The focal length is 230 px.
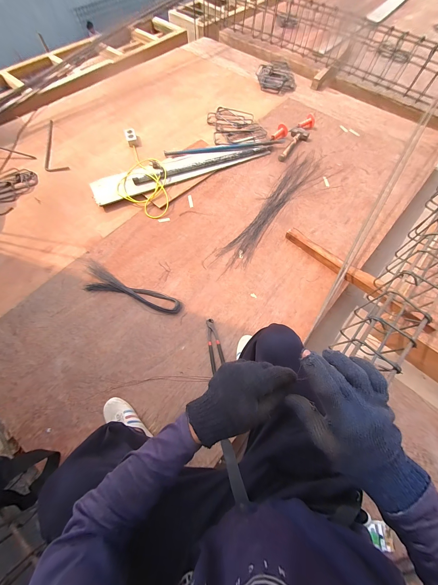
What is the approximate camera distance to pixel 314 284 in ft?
3.445

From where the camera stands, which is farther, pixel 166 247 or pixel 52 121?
pixel 52 121

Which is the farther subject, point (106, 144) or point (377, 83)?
point (377, 83)

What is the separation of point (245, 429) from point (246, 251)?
920 millimetres

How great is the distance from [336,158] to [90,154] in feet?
5.116

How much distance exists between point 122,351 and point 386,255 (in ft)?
4.932

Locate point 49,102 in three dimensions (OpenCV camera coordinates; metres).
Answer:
(-1.282, -1.438, 1.715)

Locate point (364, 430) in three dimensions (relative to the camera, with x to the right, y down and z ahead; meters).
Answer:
(0.158, 0.150, 0.246)

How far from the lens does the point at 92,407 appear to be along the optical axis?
840mm

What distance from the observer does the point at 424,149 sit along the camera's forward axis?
1.483 m

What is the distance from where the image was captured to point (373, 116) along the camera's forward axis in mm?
1678

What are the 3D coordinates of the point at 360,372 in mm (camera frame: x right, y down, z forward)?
(174, 98, 279)

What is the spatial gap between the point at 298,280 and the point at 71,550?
102.1cm

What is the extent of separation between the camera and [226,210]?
4.021ft

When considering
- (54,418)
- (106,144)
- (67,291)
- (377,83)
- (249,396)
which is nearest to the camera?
(249,396)

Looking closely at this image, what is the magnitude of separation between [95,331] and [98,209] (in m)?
0.666

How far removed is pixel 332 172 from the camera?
137.7 cm

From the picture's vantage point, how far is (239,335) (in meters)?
0.948

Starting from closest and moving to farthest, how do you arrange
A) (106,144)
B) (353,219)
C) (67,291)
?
(67,291)
(353,219)
(106,144)

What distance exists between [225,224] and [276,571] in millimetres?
1150

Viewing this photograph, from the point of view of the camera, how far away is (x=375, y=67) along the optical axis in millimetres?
1812

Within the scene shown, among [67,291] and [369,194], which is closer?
[67,291]

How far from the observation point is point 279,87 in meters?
1.821
